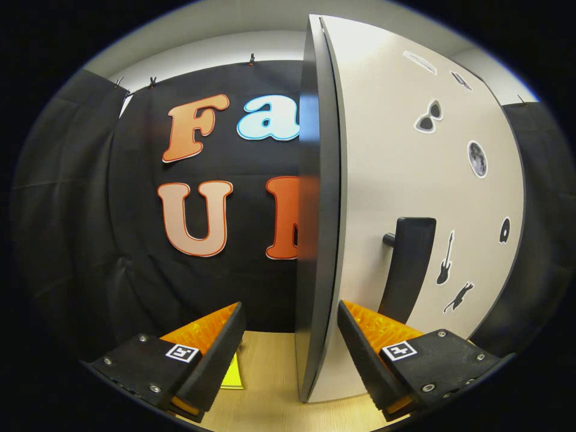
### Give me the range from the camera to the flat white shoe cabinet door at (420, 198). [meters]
Around 0.123 m

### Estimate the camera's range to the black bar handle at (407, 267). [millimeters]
Around 93 mm

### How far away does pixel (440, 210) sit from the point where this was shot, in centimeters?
Around 12.4 cm

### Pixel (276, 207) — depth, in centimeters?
Around 58.0 cm

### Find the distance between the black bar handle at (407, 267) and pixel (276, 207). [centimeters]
Around 50.1 cm

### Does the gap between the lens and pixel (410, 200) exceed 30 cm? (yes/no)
No

